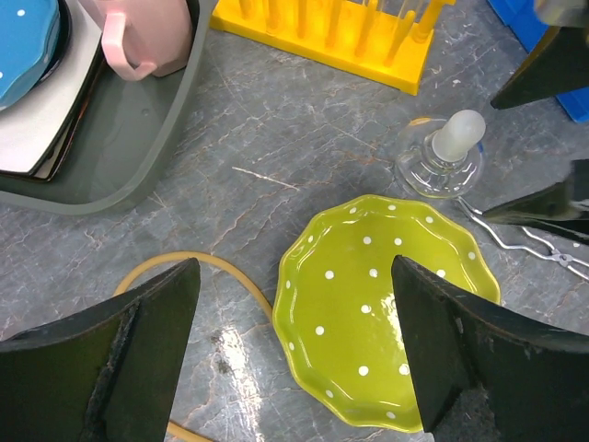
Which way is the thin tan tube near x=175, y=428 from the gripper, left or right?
left
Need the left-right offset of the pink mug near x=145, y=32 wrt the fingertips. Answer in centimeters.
left: 12.7 centimeters
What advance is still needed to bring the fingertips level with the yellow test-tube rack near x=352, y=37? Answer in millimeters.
~309 millimeters
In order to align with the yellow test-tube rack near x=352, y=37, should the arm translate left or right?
right
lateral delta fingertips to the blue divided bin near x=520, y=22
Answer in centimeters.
right: 24.1 centimeters
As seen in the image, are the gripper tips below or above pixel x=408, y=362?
above
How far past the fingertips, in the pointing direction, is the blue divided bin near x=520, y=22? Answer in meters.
~0.331 meters
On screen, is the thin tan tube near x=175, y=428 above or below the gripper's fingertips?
below
